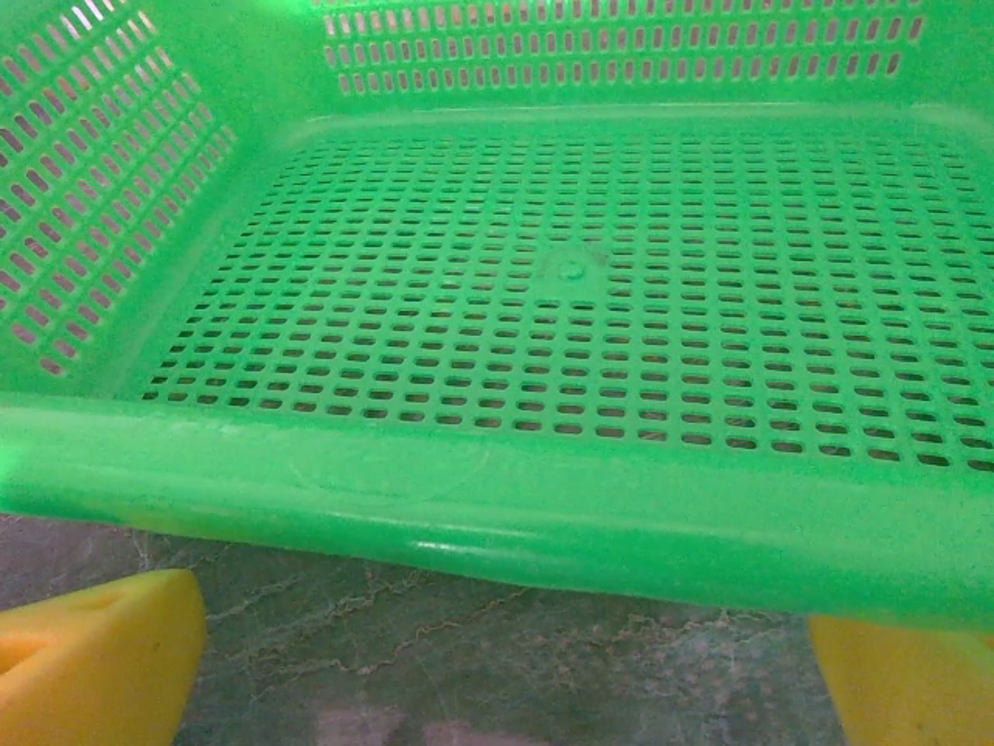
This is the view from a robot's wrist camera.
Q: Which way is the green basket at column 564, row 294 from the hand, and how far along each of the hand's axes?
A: 0.020 meters right, 0.005 meters up and 0.126 meters forward
